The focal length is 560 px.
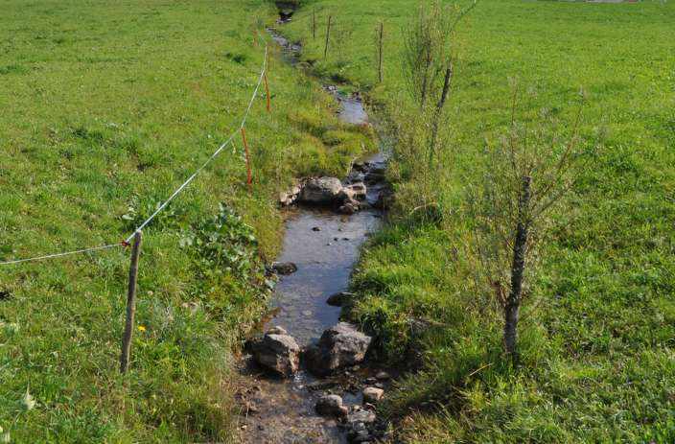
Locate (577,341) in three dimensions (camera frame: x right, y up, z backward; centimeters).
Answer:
(348, -174, -815)

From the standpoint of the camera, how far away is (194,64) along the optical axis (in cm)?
2541

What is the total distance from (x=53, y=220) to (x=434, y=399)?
7.60 metres

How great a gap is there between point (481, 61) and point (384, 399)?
24305 millimetres

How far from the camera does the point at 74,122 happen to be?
612 inches

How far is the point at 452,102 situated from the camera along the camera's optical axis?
23.1 meters

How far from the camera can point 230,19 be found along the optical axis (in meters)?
47.9

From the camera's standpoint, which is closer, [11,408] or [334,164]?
[11,408]

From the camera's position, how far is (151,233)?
36.7ft

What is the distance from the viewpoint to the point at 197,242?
1133 cm

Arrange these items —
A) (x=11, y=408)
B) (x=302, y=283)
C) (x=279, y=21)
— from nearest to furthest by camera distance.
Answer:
(x=11, y=408)
(x=302, y=283)
(x=279, y=21)

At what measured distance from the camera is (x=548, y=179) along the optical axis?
6758mm

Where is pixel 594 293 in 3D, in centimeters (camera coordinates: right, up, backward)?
(417, -117, -910)

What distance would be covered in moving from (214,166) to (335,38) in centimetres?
2448

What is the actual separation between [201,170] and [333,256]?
4.22 meters

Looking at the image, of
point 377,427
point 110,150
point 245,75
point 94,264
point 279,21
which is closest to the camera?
point 377,427

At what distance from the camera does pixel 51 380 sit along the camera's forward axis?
273 inches

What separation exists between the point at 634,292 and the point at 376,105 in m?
17.5

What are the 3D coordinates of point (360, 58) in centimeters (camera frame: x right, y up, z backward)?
(139, 966, -3328)

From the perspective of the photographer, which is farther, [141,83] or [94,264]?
[141,83]

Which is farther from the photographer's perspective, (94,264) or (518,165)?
(94,264)

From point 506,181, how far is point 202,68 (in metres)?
20.4

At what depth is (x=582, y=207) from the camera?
12.0 meters
